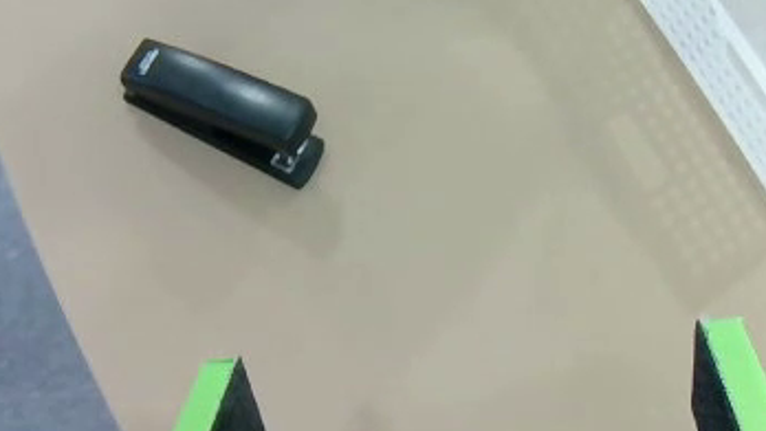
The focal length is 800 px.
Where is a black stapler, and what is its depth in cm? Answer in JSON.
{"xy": [260, 122], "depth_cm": 40.4}
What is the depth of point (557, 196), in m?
0.481
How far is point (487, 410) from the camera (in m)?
0.428
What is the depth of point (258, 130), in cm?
40.5
